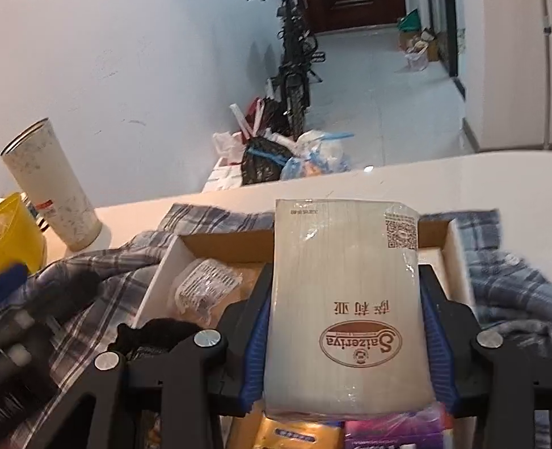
range to the flat beige sealed packet located at [340, 258]: 0.108m
the gold pack located at [297, 440] depth from viewpoint: 0.179m
spatial distance the flat beige sealed packet located at [340, 258] to the spot at [225, 146]: 1.588m
depth at the box located at [226, 241]: 0.303m
farther one between the spot at [225, 146] and the spot at [332, 239]: the spot at [225, 146]
estimated depth of the spot at [145, 88]: 1.166m
